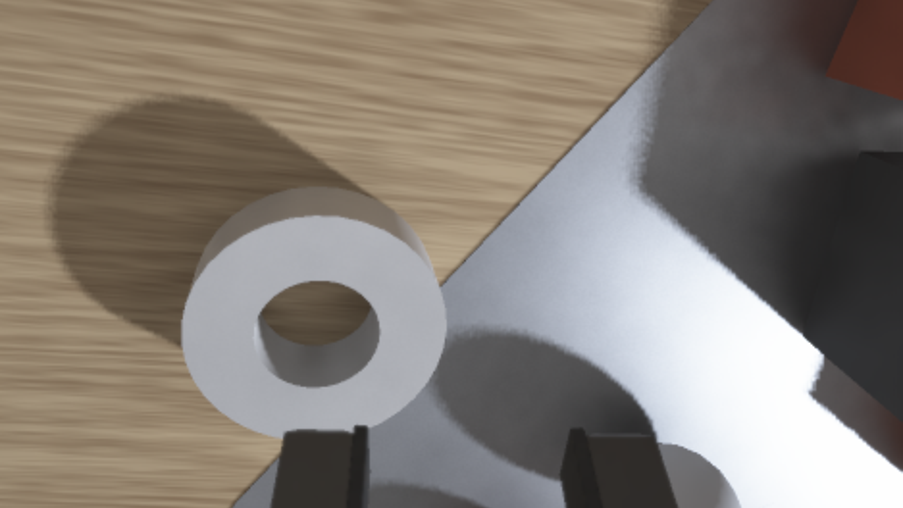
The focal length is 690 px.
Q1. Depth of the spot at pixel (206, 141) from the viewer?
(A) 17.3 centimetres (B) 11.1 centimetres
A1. A

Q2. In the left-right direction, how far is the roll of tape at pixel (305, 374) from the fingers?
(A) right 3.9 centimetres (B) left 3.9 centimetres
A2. B

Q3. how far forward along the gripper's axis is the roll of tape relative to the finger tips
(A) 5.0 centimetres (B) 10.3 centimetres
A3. A

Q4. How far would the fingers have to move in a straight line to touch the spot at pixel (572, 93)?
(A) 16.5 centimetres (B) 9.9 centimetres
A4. B

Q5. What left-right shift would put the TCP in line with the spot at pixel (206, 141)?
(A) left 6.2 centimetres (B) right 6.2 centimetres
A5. A

